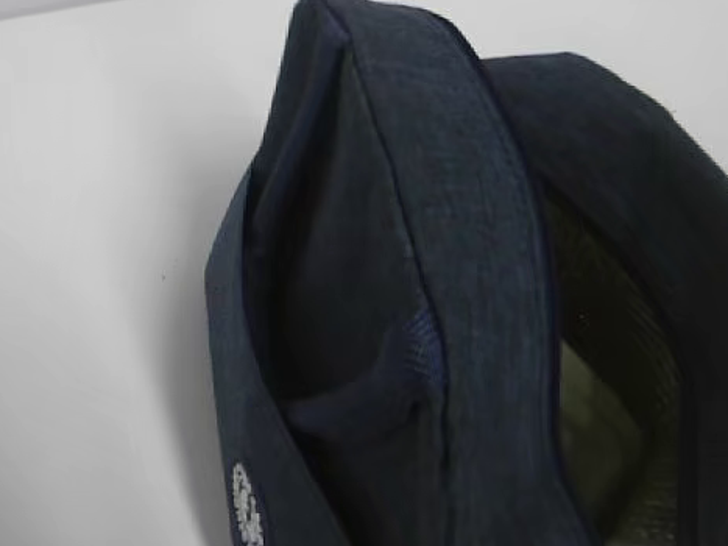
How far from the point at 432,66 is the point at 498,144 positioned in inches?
1.55

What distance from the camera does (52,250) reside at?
1.279 feet

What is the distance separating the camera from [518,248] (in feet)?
0.701

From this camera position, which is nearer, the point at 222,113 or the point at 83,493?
the point at 83,493

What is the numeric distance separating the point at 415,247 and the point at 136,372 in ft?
0.671

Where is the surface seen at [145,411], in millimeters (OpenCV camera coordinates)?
(-101, 64, 355)

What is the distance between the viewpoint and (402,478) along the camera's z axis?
0.712ft

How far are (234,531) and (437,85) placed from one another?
0.186 meters

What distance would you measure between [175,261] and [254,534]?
17.0cm

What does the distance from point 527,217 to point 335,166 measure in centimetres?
6.9

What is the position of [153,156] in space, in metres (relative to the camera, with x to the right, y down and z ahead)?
(-0.123, -0.068, 0.440)

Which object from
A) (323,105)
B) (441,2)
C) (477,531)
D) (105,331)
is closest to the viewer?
(477,531)

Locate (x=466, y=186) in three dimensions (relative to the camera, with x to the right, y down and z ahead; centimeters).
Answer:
(3.0, -2.5, 22.2)

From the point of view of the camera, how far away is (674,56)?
0.617 m

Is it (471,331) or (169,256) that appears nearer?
(471,331)

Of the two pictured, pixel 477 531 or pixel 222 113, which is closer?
pixel 477 531

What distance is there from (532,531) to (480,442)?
0.081 ft

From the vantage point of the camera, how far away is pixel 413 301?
0.206 meters

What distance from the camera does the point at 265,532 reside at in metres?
0.272

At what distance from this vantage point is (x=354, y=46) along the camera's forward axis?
0.258 m

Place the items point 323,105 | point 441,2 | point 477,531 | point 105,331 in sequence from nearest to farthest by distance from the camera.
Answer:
point 477,531 → point 323,105 → point 105,331 → point 441,2

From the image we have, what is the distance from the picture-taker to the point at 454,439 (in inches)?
7.79

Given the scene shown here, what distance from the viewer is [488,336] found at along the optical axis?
202 mm
